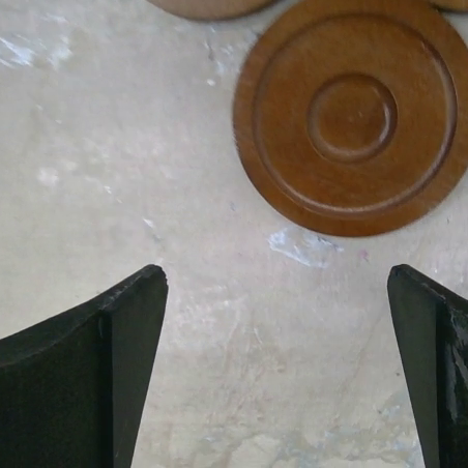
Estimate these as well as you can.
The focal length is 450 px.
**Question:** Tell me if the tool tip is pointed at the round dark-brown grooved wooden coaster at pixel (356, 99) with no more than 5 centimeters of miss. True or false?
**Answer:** true

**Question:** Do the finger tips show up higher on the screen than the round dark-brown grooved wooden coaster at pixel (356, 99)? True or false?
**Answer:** False.

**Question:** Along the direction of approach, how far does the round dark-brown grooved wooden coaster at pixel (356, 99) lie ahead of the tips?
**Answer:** 8.9 centimeters ahead.

